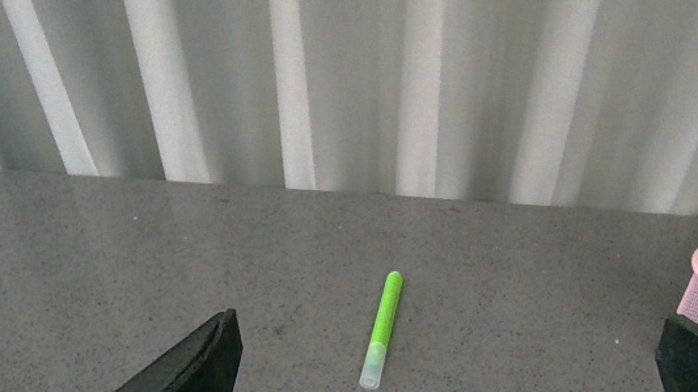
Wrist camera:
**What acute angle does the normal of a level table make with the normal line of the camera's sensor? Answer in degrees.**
Roughly 62 degrees.

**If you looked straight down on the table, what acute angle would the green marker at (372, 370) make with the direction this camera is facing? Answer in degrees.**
Roughly 13 degrees.

